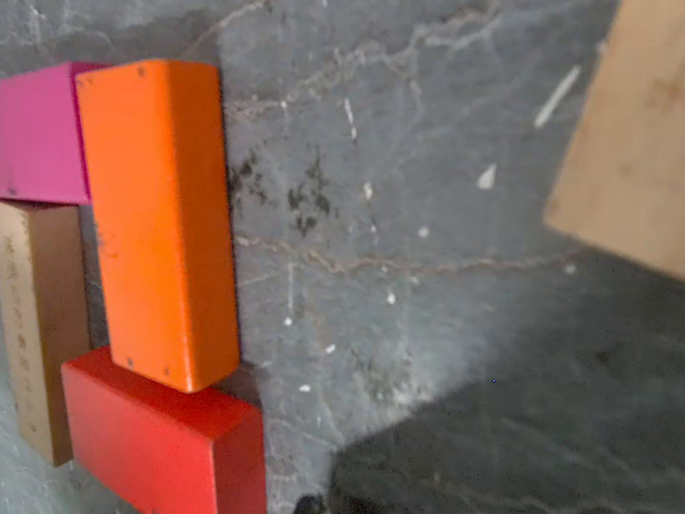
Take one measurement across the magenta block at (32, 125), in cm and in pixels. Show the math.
True span ~ 3.1 cm
Edges: (27, 202), (36, 71)
Span in the image = sqrt((36 - 27)**2 + (202 - 71)**2) = 131 px
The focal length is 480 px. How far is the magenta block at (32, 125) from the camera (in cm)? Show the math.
Depth = focal length * true span / span in the image = 480 * 3.1 / 131 = 11.4 cm
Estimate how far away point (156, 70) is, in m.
0.086
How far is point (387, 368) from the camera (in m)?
0.086
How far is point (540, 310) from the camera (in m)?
0.069
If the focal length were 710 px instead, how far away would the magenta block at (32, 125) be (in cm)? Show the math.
Depth = focal length * true span / span in the image = 710 * 3.1 / 131 = 16.8 cm
